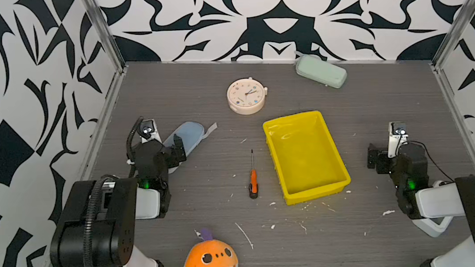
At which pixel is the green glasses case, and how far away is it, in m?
(311, 67), 1.193 m
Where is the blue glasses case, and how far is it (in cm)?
(191, 133), 101.8 cm
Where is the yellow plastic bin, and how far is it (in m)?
(309, 164), 0.987 m
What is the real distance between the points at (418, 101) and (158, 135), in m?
0.84
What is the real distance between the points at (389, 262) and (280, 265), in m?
0.26
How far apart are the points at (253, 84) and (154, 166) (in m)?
0.49
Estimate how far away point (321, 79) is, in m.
1.17
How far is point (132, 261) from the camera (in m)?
0.56
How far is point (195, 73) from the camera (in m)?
1.22
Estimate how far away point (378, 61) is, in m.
1.28
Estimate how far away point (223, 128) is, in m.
1.05
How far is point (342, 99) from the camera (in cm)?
115.0
